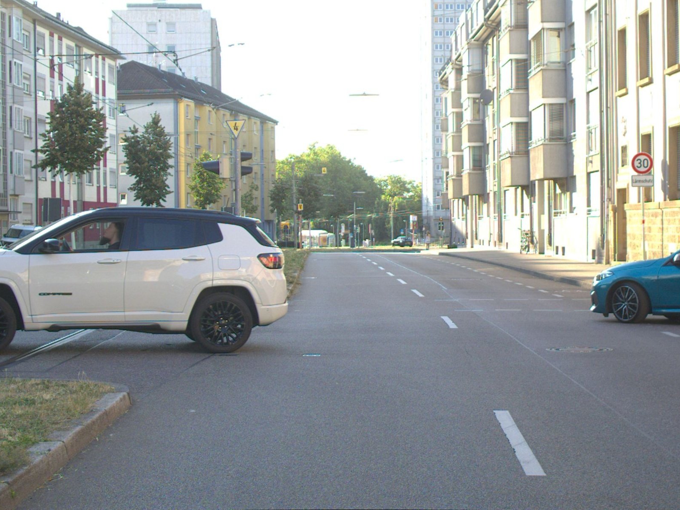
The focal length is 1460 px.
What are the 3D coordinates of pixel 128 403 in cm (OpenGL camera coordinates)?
(-163, -114, -1124)

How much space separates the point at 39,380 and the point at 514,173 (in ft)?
176

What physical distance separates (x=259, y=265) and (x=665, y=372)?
15.5ft

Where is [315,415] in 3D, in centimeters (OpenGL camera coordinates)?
(-19, -125, -1142)

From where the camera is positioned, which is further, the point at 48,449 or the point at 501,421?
the point at 501,421

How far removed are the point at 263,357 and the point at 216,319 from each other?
71cm

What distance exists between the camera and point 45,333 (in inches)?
634

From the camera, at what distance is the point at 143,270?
1636 centimetres

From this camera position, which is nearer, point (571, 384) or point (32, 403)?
point (32, 403)

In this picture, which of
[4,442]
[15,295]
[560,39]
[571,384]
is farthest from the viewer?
[560,39]

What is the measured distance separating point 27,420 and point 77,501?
7.72 feet

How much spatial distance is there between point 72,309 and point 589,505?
30.7ft

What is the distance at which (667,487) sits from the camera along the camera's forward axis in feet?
27.9

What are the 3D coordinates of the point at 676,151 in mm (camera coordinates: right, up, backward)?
(8948, 2744, -38614)

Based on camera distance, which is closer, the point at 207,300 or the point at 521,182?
the point at 207,300

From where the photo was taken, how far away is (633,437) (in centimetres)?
1053

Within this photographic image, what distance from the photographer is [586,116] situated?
53.0 metres

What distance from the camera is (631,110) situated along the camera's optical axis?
147 feet

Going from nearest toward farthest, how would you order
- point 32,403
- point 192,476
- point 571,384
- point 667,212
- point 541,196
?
point 192,476 → point 32,403 → point 571,384 → point 667,212 → point 541,196

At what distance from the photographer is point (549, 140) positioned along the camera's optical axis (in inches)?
2155

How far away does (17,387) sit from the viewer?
12766 mm

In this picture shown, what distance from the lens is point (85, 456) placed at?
30.5ft

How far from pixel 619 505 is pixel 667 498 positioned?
35 cm
